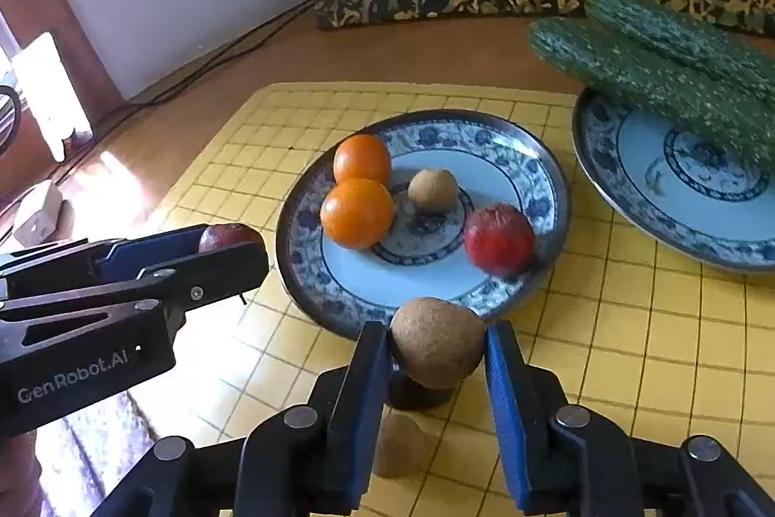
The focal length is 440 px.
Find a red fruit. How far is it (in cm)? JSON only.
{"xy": [498, 239], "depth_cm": 17.3}
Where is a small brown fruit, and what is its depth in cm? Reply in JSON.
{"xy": [432, 190], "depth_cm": 20.8}
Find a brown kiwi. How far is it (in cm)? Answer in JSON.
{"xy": [437, 343], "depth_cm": 11.0}
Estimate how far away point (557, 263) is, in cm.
19.5
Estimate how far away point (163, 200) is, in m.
0.284
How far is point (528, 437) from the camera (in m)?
0.074
